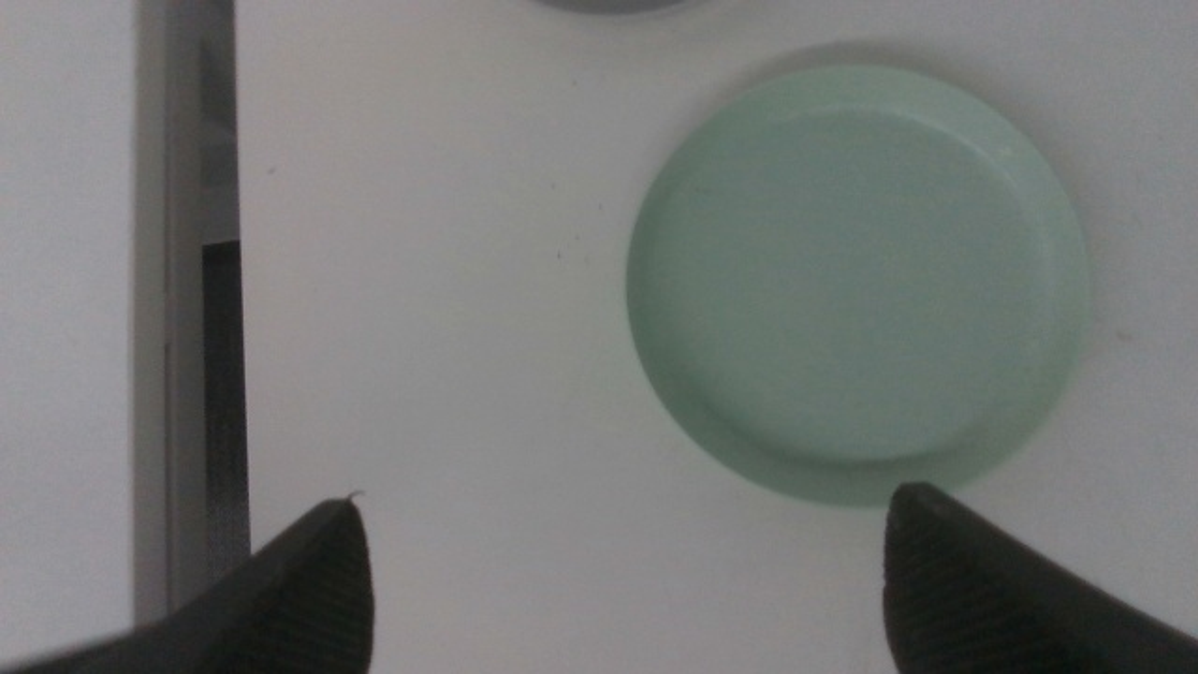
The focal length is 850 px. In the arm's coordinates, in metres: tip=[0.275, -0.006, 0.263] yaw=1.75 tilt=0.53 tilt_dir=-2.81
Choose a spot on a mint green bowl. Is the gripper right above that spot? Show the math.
Mint green bowl: at (860, 281)
Where the gripper would land: (671, 499)
Gap right in the image ≈ 0.087 m
Gap up in the image ≈ 0.091 m
Image right, in the arm's axes = (cos(yaw), sin(yaw)) = (cos(1.75), sin(1.75)) = (-0.178, 0.984)
Image up, in the arm's axes = (-sin(yaw), cos(yaw)) = (-0.984, -0.178)
Move = gap right × image right + gap up × image up = 0.087 × (-0.178, 0.984) + 0.091 × (-0.984, -0.178) = (-0.105, 0.069) m
New position = tip + move = (0.275, -0.006) + (-0.105, 0.069) = (0.170, 0.063) m
Distance to move = √((-0.105)² + 0.069²) = 0.126 m
Lined up (within 0.02 m)? 0.126 ≥ 0.02, so no
